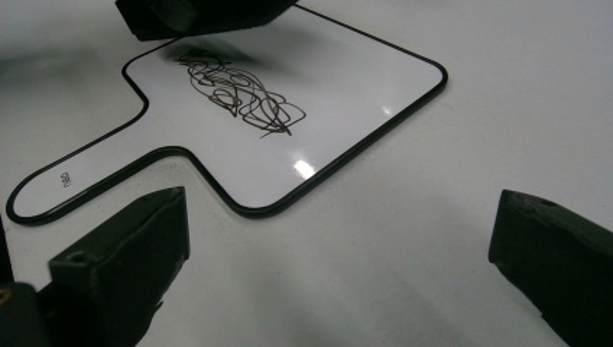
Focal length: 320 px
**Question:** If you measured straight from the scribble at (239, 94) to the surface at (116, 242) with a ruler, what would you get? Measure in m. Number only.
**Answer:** 0.165

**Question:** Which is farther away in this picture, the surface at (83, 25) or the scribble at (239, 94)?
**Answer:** surface at (83, 25)

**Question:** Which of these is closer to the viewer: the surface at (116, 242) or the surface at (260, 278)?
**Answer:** surface at (116, 242)

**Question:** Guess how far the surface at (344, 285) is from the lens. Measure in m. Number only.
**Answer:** 0.129

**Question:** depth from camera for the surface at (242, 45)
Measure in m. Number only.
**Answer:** 0.253

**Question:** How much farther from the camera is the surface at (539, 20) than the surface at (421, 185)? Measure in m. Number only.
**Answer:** 0.074

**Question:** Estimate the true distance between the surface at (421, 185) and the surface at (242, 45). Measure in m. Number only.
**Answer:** 0.183

